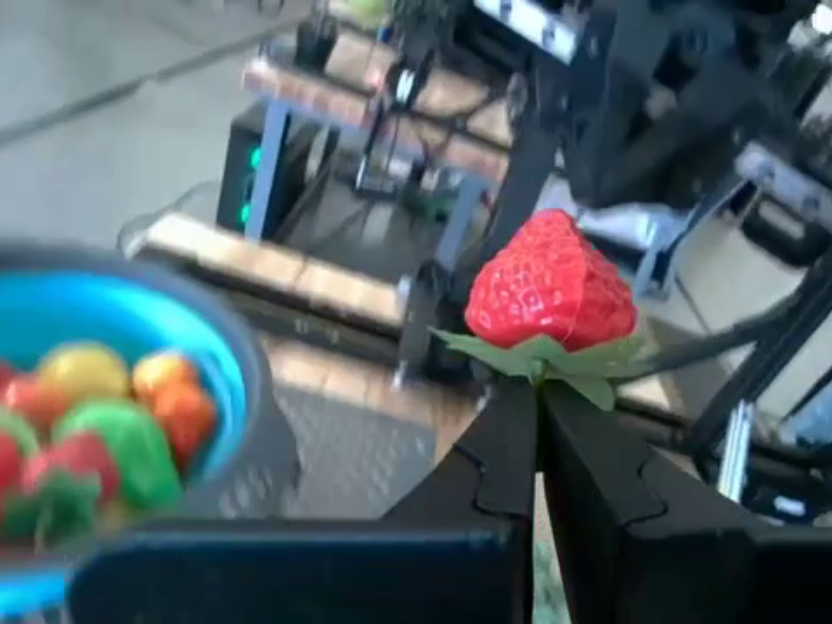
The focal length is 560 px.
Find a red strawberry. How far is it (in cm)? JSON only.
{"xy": [552, 288], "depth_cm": 10.7}
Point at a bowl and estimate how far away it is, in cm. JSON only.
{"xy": [23, 297], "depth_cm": 30.2}
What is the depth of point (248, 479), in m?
0.24
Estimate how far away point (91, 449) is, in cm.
22.4
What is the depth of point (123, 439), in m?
0.25
